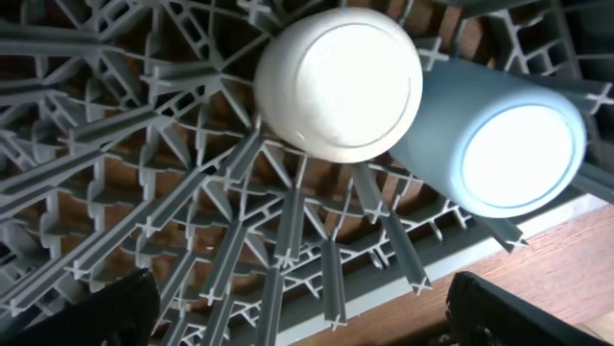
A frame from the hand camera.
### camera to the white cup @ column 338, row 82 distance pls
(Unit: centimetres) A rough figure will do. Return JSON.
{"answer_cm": 12}

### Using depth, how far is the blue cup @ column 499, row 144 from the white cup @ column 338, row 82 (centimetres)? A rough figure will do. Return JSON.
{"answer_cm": 7}

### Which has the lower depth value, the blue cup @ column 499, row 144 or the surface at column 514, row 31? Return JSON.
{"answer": "blue cup @ column 499, row 144"}

